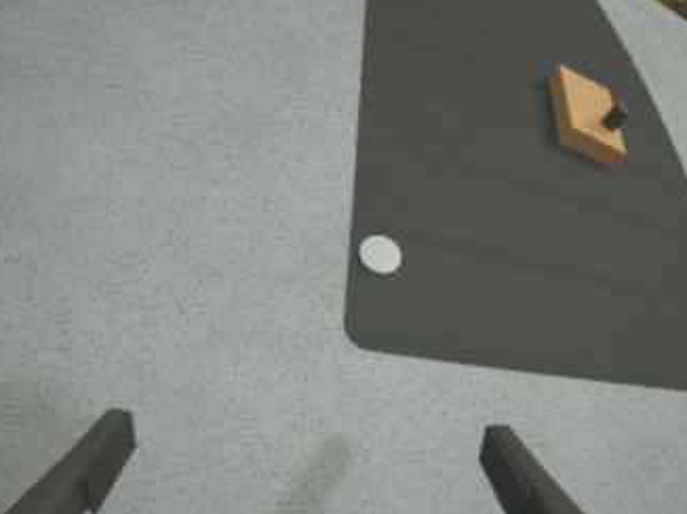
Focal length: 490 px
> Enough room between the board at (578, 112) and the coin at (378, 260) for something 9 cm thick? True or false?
True.
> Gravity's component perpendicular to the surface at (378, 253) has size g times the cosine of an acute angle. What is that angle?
0°.
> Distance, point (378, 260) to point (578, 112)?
20 cm.
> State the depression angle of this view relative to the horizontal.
57°.
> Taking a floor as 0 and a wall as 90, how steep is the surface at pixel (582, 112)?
0°.
